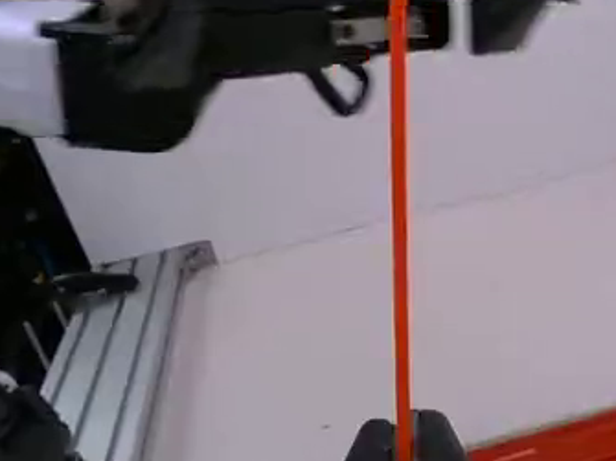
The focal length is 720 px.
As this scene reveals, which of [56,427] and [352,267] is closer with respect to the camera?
[56,427]

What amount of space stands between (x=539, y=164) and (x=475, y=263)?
209 millimetres

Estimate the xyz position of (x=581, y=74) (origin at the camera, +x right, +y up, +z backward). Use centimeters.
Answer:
(35.9, 20.5, -90.1)

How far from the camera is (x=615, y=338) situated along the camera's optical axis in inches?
26.64

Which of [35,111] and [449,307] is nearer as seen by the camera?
[35,111]

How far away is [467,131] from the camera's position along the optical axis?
932 millimetres

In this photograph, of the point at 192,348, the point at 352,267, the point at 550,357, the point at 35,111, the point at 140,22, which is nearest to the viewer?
the point at 140,22

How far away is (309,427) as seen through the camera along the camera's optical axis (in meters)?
0.695

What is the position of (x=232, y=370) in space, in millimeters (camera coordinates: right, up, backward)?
(-78, -149, -801)

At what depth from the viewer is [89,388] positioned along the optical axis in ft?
2.563

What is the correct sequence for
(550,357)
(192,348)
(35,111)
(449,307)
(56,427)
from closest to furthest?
(35,111), (56,427), (550,357), (449,307), (192,348)

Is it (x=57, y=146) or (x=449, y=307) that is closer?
(x=449, y=307)

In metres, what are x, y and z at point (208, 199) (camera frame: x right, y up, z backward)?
(-0.126, 0.042, -0.961)

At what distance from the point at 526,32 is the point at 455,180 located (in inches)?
29.69

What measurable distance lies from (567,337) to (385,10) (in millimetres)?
537

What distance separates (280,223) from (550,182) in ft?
1.223

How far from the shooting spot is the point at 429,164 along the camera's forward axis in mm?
950

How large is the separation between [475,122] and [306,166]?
0.229 m

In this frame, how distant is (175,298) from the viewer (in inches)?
35.82

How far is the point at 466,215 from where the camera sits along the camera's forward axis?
94.5cm

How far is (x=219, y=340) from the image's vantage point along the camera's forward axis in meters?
0.855

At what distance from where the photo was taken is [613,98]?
0.918 metres

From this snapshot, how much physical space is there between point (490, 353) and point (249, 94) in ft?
1.401
